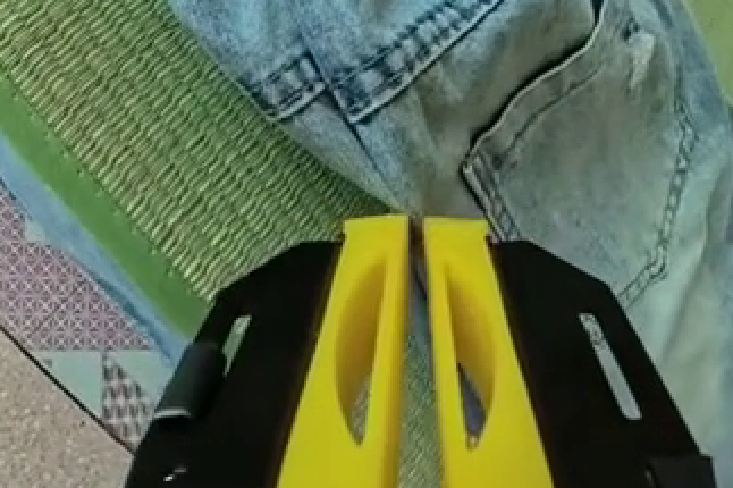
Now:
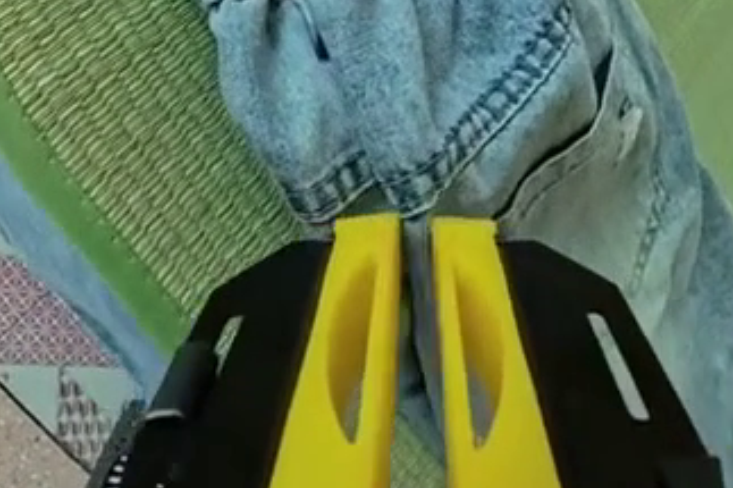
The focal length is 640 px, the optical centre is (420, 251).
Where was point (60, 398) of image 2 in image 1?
[104, 382]
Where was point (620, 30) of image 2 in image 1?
out of view
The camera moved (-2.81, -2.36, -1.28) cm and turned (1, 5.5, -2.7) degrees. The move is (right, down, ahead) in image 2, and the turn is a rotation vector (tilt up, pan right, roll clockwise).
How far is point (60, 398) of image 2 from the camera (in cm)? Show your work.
Match in image 1: (104, 382)
Lens distortion: too large to triangulate
Depth ~ 67.1 cm
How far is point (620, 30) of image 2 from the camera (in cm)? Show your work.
Match in image 1: out of view, so can't triangulate
Depth ~ 33.4 cm
